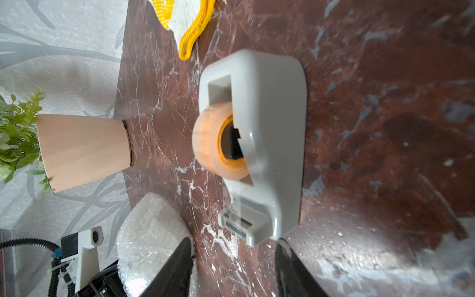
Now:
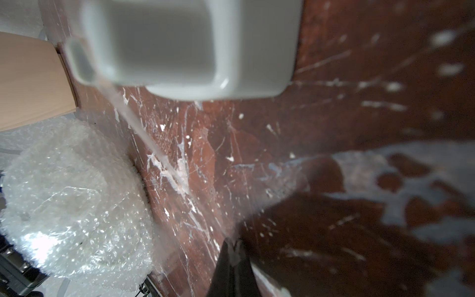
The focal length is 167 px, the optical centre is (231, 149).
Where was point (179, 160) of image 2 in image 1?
[232, 236]
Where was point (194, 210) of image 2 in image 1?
[240, 270]
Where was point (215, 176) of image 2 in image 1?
[258, 252]
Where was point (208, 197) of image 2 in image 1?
[252, 264]
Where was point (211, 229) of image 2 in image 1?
[253, 284]
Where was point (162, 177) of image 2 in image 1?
[214, 242]
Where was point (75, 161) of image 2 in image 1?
[158, 227]
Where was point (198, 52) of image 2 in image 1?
[269, 233]
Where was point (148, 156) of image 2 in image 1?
[205, 225]
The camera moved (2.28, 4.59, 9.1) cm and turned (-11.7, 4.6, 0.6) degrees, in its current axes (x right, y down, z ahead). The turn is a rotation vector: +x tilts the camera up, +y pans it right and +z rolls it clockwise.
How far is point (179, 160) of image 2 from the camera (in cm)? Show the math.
In image 1: (232, 236)
Lens distortion: small, but non-square pixels can throw off triangulation
Depth ≈ 11.8 cm
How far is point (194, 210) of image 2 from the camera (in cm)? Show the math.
In image 1: (240, 270)
Lens distortion: small, but non-square pixels can throw off triangulation
Depth ≈ 12.6 cm
